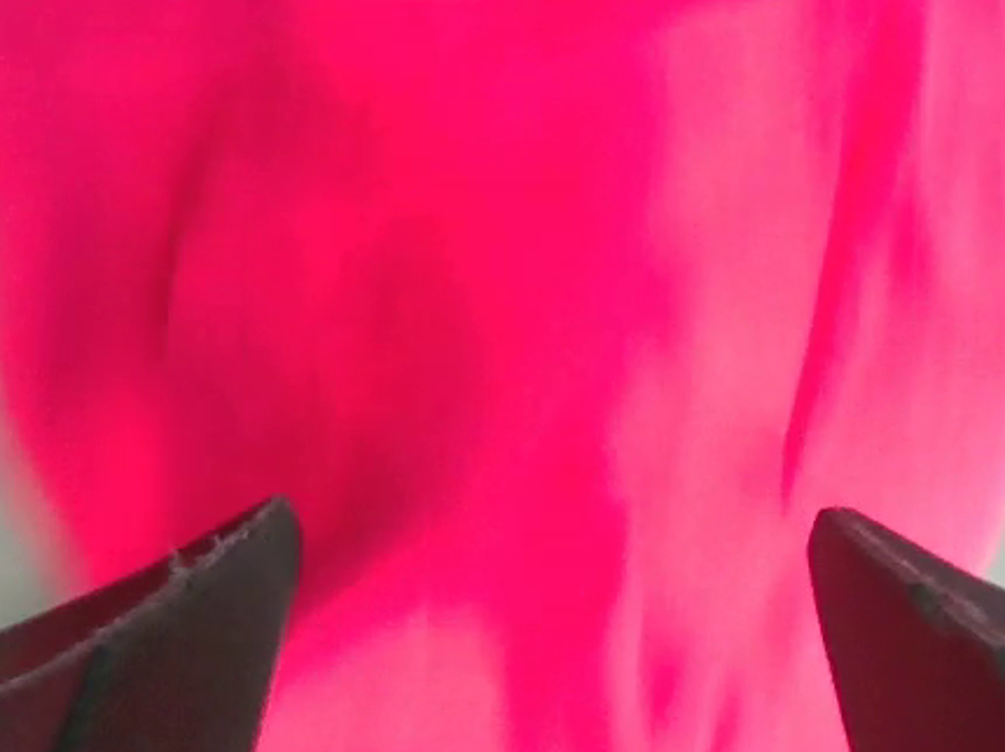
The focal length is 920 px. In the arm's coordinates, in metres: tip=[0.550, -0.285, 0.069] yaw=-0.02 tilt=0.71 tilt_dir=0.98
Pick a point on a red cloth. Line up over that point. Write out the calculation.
Red cloth: pixel (576, 260)
Spot straight below the gripper: (478, 442)
Error right in the image ≈ 0.021 m
Error up in the image ≈ 0.034 m
Image right, in the arm's axes = (cos(yaw), sin(yaw)) = (cos(-0.02), sin(-0.02)) = (1.000, -0.020)
Image up, in the arm's axes = (-sin(yaw), cos(yaw)) = (0.020, 1.000)
Move = error right × image right + error up × image up = 0.021 × (1.000, -0.020) + 0.034 × (0.020, 1.000) = (0.022, 0.034) m
Target = tip + move = (0.550, -0.285) + (0.022, 0.034) = (0.572, -0.251) m
Length of the move = √(0.022² + 0.034²) = 0.040 m
Lined up before the move (within 0.02 m)? 0.040 ≥ 0.02, so no
